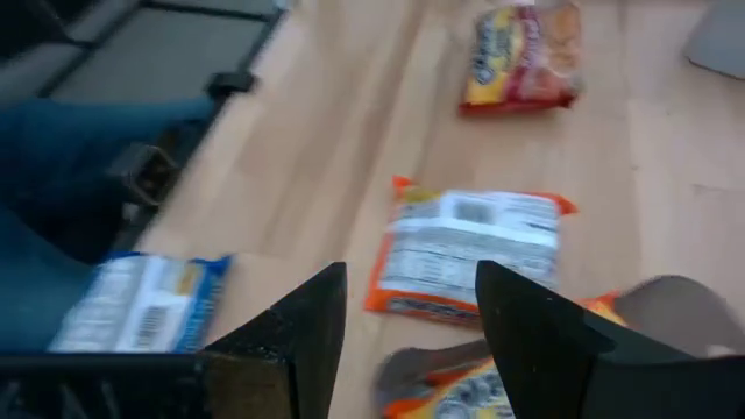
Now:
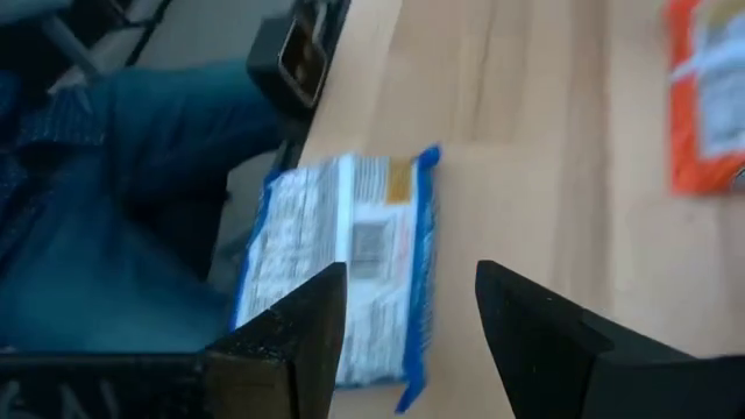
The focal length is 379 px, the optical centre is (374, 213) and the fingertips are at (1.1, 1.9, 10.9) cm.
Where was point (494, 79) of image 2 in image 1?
[287, 211]
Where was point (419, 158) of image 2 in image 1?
[208, 267]
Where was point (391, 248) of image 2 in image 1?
[169, 326]
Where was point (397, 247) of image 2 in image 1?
[173, 326]
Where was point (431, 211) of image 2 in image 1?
[207, 302]
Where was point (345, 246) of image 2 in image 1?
[135, 320]
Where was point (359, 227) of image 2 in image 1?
[151, 308]
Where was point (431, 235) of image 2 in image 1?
[200, 320]
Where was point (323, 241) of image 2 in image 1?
[124, 315]
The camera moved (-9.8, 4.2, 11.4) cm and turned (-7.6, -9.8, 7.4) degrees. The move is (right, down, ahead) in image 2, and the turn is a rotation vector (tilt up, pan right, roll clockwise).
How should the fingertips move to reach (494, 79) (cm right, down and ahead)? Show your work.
In image 1: (287, 211)
Lens distortion: small
Without the rotation = (287, 211) rotated by (7.6, 9.8, -7.4) degrees = (350, 168)
Parallax in x = 350 − 494 = -144 px
Pixels from centre = 350 − 374 = -24 px
Depth = (focal length × move right − pixels from centre × move ahead) ÷ parallax = (379 × (-9.8) − (-24) × 11.4) ÷ (-144) = (-3714.2 − (-273.6)) ÷ (-144) = -3440.6 ÷ (-144) = 23.9 cm
Right of the camera = (x − centre x) × depth ÷ focal length = (494 − 374) × 23.9 ÷ 379 = 7.6 cm
Down from the camera = (y − centre y) × depth ÷ focal length = (79 − 213) × 23.9 ÷ 379 = -8.5 cm
From the fingertips = (right, down, depth) − fingertips = (7.6, -8.5, 23.9) − (1.1, 1.9, 10.9) = (6.5, -10.4, 13.0) cm
Would closing now pinch that exact spot? no
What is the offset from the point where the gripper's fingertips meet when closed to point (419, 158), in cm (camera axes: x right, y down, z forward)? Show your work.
In image 1: (208, 267)
Lens distortion: small
Without the rotation = (208, 267) rotated by (7.6, 9.8, -7.4) degrees = (286, 230)
Parallax in x = 286 − 419 = -133 px
Pixels from centre = 286 − 374 = -88 px
Depth = (focal length × move right − pixels from centre × move ahead) ÷ parallax = (379 × (-9.8) − (-88) × 11.4) ÷ (-133) = (-3714.2 − (-1003.2)) ÷ (-133) = -2711 ÷ (-133) = 20.4 cm
Right of the camera = (x − centre x) × depth ÷ focal length = (419 − 374) × 20.4 ÷ 379 = 2.4 cm
Down from the camera = (y − centre y) × depth ÷ focal length = (158 − 213) × 20.4 ÷ 379 = -3.0 cm
From the fingertips = (right, down, depth) − fingertips = (2.4, -3.0, 20.4) − (1.1, 1.9, 10.9) = (1.3, -4.9, 9.5) cm
Would closing now pinch that exact spot? no
